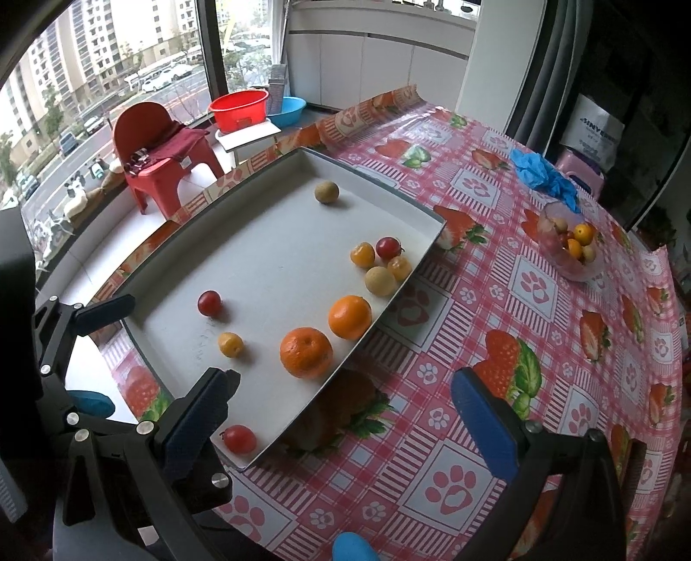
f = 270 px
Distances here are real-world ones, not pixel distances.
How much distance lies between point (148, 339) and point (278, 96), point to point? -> Approximately 153cm.
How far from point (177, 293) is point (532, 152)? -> Approximately 62cm.
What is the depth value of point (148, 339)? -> Approximately 18cm.
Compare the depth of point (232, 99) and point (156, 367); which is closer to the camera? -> Point (156, 367).
